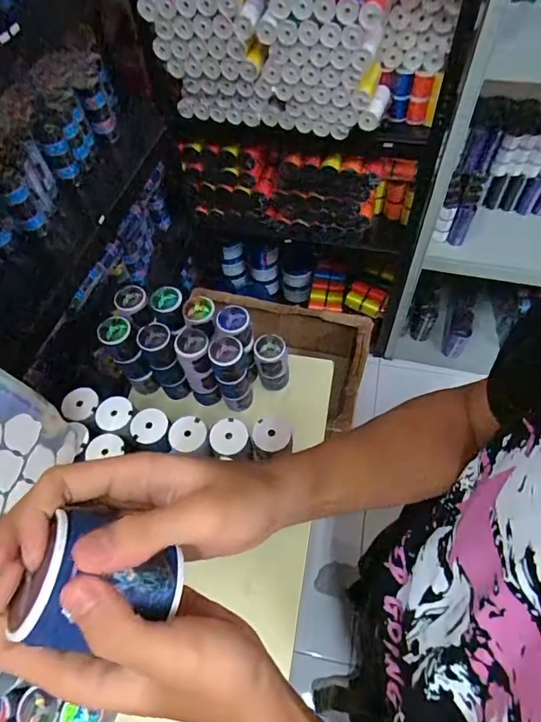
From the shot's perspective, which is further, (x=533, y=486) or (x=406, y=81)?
(x=406, y=81)

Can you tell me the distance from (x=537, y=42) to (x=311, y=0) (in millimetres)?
463

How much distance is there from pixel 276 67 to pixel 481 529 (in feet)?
3.255

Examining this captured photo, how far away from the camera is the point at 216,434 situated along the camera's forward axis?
0.636 m

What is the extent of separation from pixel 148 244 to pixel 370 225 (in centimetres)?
65.5

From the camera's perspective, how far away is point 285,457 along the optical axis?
0.290 meters

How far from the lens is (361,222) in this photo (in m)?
1.301

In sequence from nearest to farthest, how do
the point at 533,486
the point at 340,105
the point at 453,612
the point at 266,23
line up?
the point at 533,486
the point at 453,612
the point at 266,23
the point at 340,105

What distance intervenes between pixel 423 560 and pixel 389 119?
970mm

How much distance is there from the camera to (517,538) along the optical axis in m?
0.255

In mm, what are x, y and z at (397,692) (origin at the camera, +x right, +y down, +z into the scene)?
(105, 275, 370)

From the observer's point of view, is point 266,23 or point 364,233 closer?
point 266,23

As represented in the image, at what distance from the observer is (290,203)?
1.280 meters

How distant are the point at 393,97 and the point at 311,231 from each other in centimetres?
43.6

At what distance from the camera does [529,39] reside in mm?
875

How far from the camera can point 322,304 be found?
63.96 inches

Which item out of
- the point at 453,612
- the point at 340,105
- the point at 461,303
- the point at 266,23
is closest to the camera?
the point at 453,612

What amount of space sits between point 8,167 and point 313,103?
0.638 m

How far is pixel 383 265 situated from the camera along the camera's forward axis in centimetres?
153.1

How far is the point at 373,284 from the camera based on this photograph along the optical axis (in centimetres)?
162.4

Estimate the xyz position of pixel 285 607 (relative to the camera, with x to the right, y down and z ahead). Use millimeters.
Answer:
(43, 725, 1313)

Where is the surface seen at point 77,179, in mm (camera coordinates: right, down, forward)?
(-443, -416, 1024)

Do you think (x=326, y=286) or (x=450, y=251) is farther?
(x=326, y=286)
